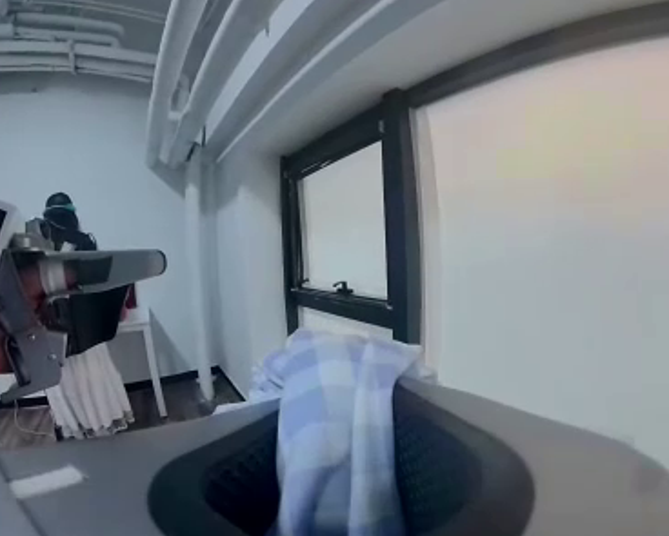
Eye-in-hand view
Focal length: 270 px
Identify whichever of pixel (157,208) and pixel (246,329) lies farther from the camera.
That would be pixel (157,208).
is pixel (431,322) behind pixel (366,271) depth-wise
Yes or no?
no
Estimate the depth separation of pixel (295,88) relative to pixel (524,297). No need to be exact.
It's 0.3 m farther away.
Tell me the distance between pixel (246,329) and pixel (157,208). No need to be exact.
I'd say 1.4 m.
